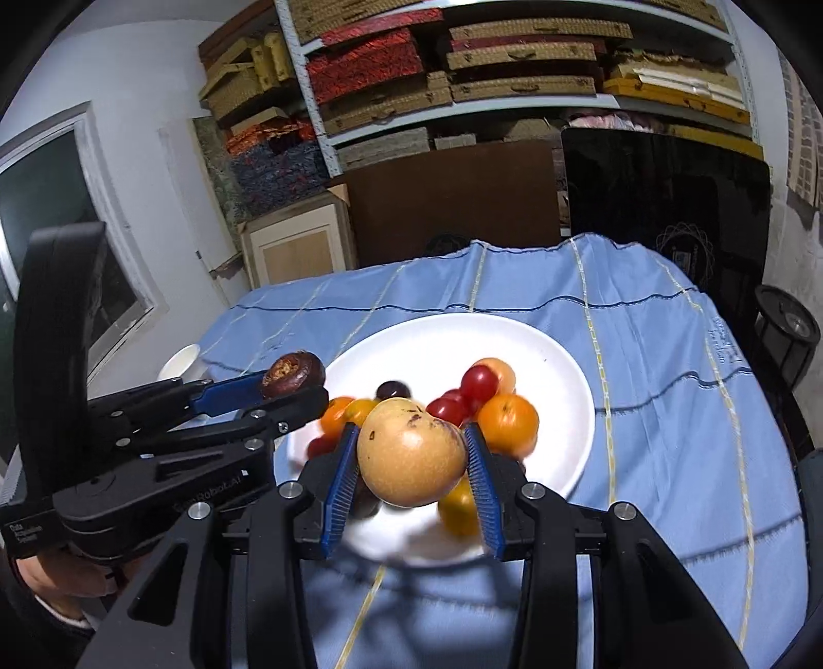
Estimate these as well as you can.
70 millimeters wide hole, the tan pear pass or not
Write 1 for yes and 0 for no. 1
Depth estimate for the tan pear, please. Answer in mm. 102
